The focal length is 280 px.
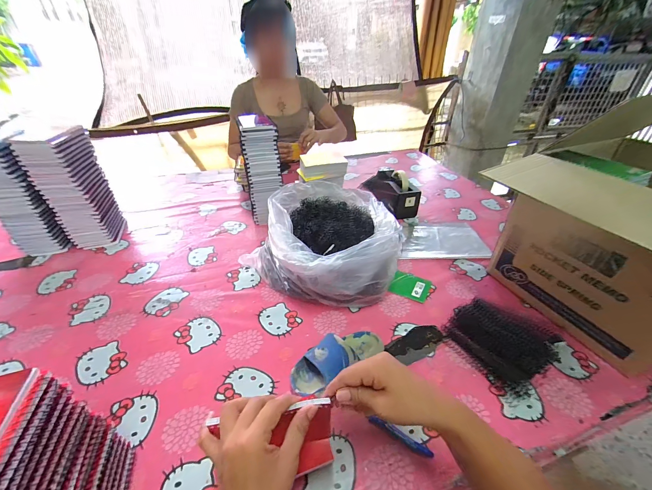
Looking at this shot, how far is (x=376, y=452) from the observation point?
1.309 ft

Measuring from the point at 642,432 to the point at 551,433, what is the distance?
125.6cm

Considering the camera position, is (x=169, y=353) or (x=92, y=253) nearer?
(x=169, y=353)

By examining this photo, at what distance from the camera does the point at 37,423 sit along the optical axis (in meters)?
0.255

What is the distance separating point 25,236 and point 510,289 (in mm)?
1176

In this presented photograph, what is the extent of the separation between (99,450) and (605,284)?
29.90 inches

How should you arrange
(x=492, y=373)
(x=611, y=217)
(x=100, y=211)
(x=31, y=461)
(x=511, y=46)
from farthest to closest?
(x=511, y=46)
(x=100, y=211)
(x=611, y=217)
(x=492, y=373)
(x=31, y=461)

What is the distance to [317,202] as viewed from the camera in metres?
0.742

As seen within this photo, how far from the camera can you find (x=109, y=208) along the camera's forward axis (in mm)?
779

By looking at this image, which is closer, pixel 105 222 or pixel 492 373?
pixel 492 373

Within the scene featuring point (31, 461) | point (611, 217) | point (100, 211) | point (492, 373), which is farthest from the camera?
point (100, 211)

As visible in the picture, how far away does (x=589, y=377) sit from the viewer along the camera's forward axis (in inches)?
18.84

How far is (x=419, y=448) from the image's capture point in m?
0.396

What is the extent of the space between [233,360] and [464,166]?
2.194 metres

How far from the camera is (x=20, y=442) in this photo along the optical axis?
0.777 ft

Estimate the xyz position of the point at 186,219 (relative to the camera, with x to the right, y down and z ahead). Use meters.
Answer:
(-0.439, -0.080, 0.893)

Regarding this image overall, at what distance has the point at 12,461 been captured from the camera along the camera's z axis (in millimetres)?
227

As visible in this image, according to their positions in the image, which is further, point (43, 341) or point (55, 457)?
point (43, 341)

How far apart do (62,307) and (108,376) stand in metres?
0.233

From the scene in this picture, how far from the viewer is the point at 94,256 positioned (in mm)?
737

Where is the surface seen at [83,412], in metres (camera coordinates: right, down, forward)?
(-0.263, 0.182, 0.308)

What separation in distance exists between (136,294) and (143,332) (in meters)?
0.121

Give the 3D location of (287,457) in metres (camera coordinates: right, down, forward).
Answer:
(-0.036, 0.199, 0.266)
